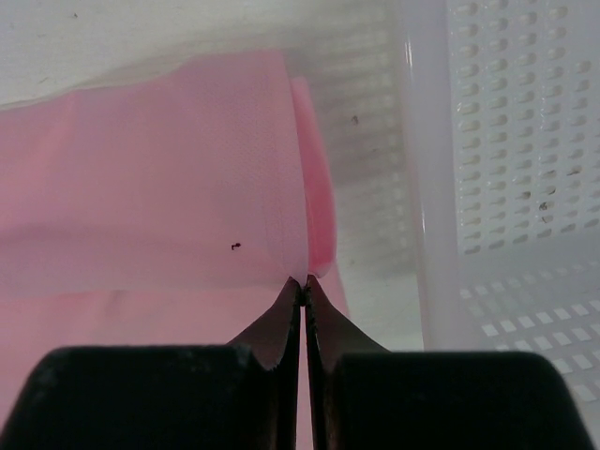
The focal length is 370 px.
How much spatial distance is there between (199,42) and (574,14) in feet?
0.622

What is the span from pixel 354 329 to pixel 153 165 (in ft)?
0.503

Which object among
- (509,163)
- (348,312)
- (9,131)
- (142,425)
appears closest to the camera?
(142,425)

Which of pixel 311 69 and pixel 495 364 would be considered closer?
pixel 495 364

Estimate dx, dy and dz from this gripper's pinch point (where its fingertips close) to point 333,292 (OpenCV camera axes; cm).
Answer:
(1.8, 2.1, 8.3)

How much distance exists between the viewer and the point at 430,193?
214 mm

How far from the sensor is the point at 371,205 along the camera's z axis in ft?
0.704

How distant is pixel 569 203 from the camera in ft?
0.742

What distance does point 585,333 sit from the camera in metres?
0.188

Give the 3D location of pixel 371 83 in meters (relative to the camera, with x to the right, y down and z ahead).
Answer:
(0.033, -0.076, 0.190)

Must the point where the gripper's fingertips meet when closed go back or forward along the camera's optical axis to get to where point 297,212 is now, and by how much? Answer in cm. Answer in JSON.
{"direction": "forward", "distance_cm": 6.2}

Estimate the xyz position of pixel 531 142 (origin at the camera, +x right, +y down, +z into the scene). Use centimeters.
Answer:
(12.8, -5.0, 20.9)

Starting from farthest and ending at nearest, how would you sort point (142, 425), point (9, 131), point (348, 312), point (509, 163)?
1. point (348, 312)
2. point (509, 163)
3. point (9, 131)
4. point (142, 425)

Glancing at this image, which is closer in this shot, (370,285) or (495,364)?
(495,364)

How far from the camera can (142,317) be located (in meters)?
0.230

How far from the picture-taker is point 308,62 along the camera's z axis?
18.3 cm

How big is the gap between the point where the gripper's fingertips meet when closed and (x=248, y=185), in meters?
0.078

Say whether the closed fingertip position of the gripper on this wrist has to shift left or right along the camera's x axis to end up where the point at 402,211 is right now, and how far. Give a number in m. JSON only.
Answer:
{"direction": "right", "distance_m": 0.058}

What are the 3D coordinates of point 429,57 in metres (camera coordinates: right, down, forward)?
(0.062, -0.088, 0.187)

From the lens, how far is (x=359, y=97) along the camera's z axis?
0.192 metres

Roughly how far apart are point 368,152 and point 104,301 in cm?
18.2

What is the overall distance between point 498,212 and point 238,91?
0.166m

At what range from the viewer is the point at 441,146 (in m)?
0.204

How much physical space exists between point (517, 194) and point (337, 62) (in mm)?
132

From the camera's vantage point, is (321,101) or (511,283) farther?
(511,283)

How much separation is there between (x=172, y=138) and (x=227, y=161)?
0.099 ft

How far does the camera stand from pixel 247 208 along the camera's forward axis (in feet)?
0.691
